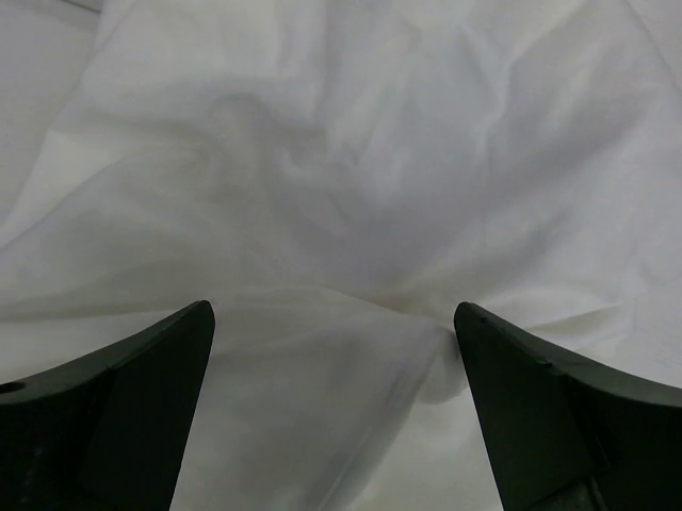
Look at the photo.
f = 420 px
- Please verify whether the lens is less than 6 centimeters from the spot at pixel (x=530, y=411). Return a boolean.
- False
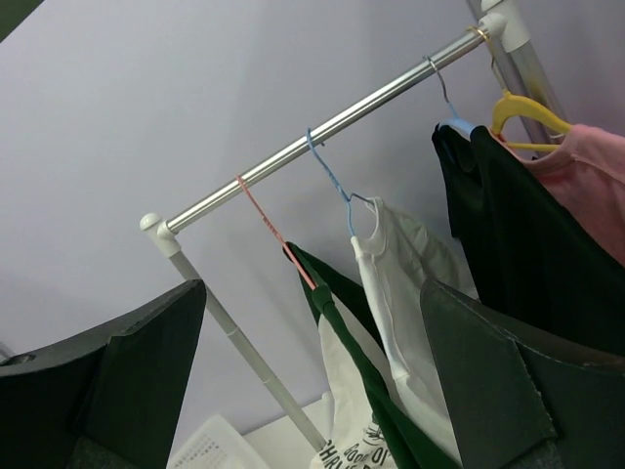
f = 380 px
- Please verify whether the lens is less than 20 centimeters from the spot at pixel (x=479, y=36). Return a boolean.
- False
